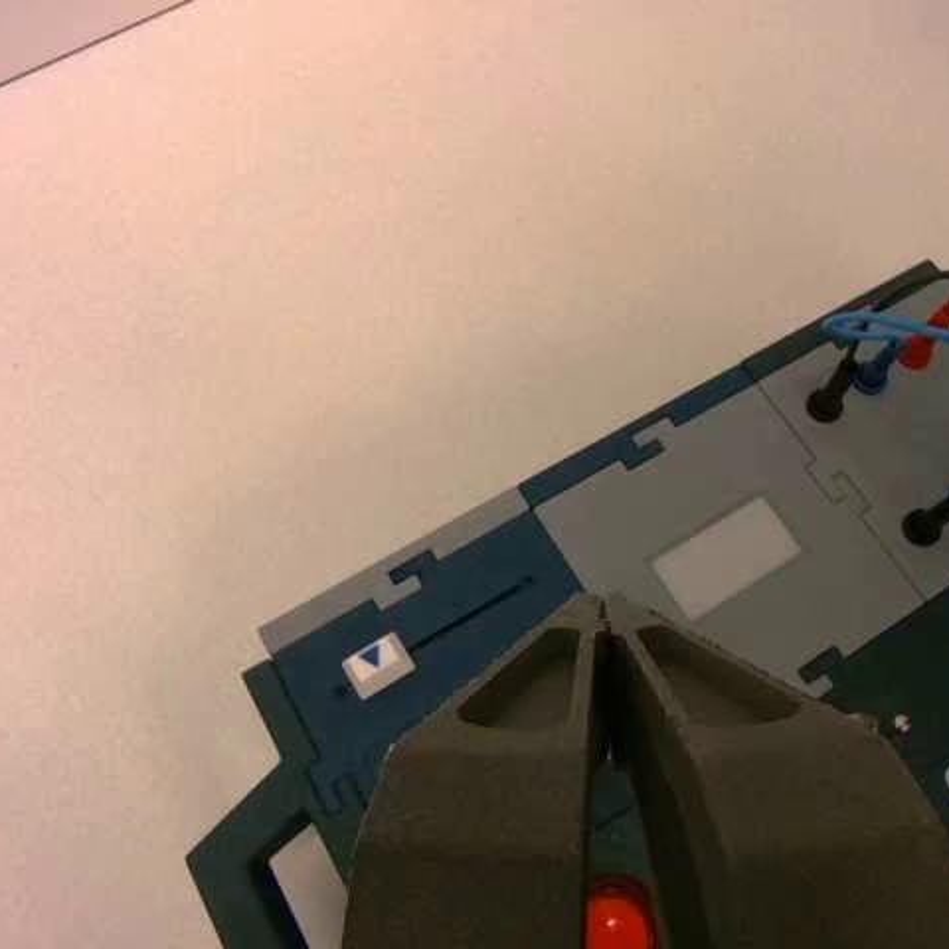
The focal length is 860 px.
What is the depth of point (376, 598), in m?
0.283
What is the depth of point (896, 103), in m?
0.493
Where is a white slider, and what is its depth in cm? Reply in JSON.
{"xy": [378, 665], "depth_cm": 26.9}
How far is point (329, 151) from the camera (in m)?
0.461
